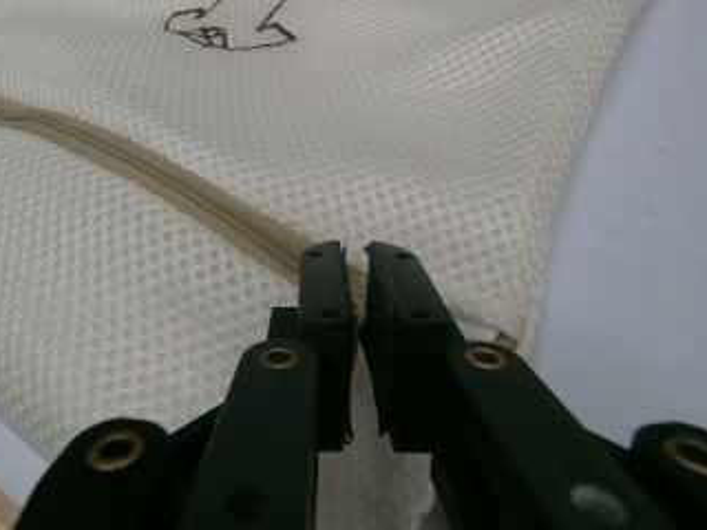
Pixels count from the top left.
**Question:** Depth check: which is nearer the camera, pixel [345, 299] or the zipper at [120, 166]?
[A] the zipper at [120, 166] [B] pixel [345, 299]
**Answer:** [B] pixel [345, 299]

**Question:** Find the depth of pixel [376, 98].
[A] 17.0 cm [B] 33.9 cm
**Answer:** [A] 17.0 cm

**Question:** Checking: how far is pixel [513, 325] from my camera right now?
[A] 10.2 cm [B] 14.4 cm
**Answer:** [A] 10.2 cm

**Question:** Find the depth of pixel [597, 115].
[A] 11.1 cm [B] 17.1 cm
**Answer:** [B] 17.1 cm

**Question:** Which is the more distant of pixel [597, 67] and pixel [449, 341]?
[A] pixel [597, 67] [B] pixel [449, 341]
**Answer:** [A] pixel [597, 67]

